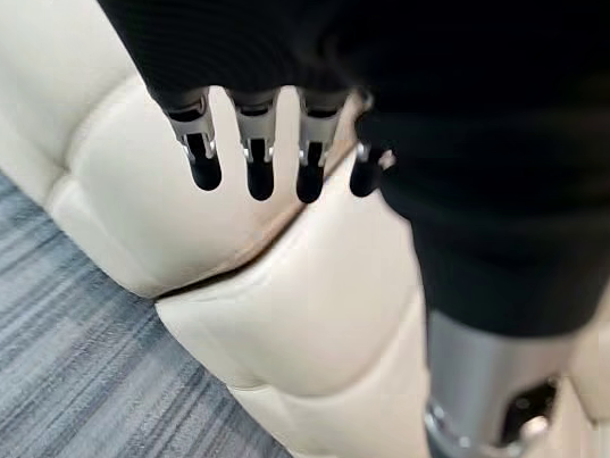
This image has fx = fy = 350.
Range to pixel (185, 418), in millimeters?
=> 610 millimeters
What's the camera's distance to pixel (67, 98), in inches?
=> 11.3 inches
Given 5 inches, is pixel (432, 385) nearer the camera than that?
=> Yes
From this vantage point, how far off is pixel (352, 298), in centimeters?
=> 39.0 centimeters
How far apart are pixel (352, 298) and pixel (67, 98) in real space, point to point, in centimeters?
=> 31.4 centimeters
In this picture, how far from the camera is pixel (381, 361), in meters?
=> 0.405 meters
